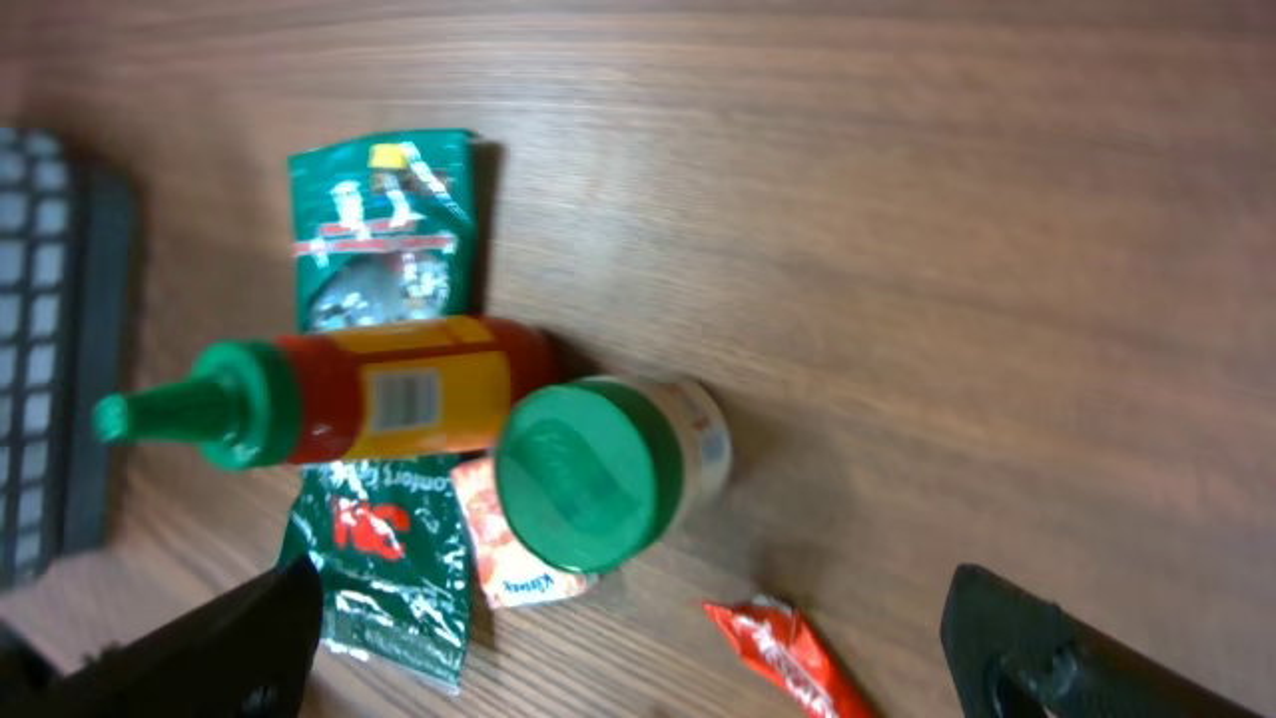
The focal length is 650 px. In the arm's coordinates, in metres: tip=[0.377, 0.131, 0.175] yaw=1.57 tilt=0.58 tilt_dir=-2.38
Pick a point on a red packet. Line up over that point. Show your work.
Red packet: at (772, 639)
Going straight down, the gripper lands at: (824, 434)
Gap right in the image: about -0.018 m
Gap up in the image: about -0.084 m
Image right, in the arm's axes = (cos(yaw), sin(yaw)) = (cos(1.57), sin(1.57)) = (0.001, 1.000)
Image up, in the arm's axes = (-sin(yaw), cos(yaw)) = (-1.000, 0.001)
Move = gap right * image right + gap up * image up = -0.018 * (0.001, 1.000) + (-0.084) * (-1.000, 0.001) = (0.084, -0.018) m
Goal = tip + move = (0.377, 0.131) + (0.084, -0.018) = (0.461, 0.113) m
Length of the move = sqrt(0.084^2 + (-0.018)^2) = 0.086 m
Lined up to begin with (within 0.02 m)? 0.086 >= 0.02, so no
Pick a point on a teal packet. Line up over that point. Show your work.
Teal packet: at (383, 186)
Going straight down, the gripper lands at: (824, 434)
Gap right in the image: about -0.223 m
Gap up in the image: about 0.120 m
Image right, in the arm's axes = (cos(yaw), sin(yaw)) = (cos(1.57), sin(1.57)) = (0.001, 1.000)
Image up, in the arm's axes = (-sin(yaw), cos(yaw)) = (-1.000, 0.001)
Move = gap right * image right + gap up * image up = -0.223 * (0.001, 1.000) + 0.120 * (-1.000, 0.001) = (-0.120, -0.223) m
Goal = tip + move = (0.377, 0.131) + (-0.120, -0.223) = (0.257, -0.092) m
Length of the move = sqrt((-0.120)^2 + (-0.223)^2) = 0.253 m
Lined up to begin with (within 0.02 m)? 0.253 >= 0.02, so no
